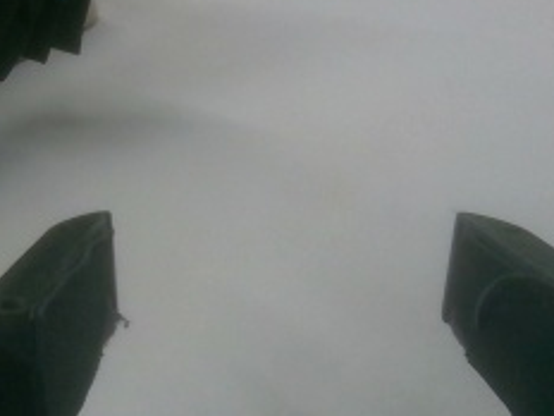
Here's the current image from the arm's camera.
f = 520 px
Report the depth value at the spot at pixel (x=457, y=34).
Answer: approx. 13.6in
In this picture, how far from the camera is the spot at pixel (x=459, y=178)?
Answer: approx. 9.3in
How much is the distance from the spot at pixel (x=428, y=156) to the spot at pixel (x=99, y=137)?
Answer: approx. 7.2in
Estimate depth: the spot at pixel (x=428, y=156).
Answer: approx. 9.8in
In this picture, how far from the camera is the spot at pixel (x=77, y=113)?
Answer: approx. 12.9in
What's the range from the camera to the spot at pixel (x=106, y=1)?
Answer: approx. 19.4in
